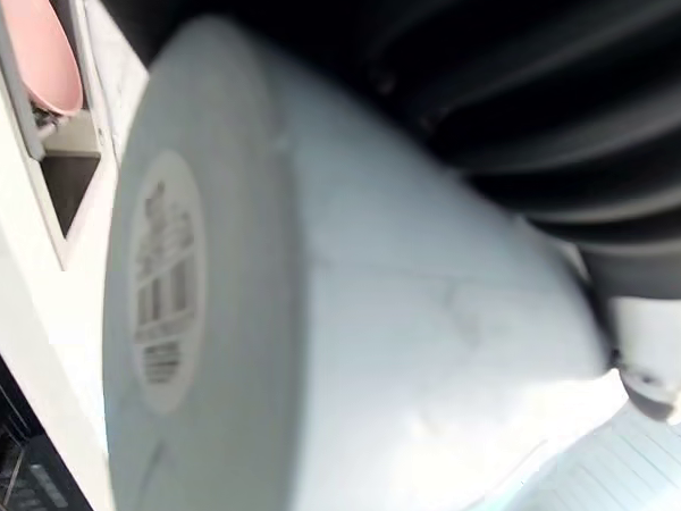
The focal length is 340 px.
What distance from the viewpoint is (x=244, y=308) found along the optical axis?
0.05 m

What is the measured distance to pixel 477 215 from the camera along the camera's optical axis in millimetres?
62

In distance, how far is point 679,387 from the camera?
0.07 meters

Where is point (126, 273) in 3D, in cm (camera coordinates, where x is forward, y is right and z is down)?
(8.2, -5.0, 0.4)

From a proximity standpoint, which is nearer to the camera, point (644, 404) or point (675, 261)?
point (675, 261)

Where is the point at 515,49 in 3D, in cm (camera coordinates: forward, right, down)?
(4.6, 2.3, -2.7)

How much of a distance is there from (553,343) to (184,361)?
72 mm

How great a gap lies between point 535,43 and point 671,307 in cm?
5.6

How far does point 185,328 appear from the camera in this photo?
0.06 m

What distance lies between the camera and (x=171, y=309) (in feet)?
0.22

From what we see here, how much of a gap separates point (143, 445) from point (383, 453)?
0.178 feet

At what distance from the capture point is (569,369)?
0.07 m

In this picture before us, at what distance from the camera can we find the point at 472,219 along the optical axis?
0.06 m

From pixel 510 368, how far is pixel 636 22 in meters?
0.05

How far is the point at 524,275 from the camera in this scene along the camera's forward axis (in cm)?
6.5

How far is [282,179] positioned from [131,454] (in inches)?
2.88

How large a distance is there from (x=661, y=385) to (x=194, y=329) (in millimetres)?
99

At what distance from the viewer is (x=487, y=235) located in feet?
0.20

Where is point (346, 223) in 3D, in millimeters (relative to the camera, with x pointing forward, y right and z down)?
(50, 1, -5)

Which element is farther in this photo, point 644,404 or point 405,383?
point 644,404
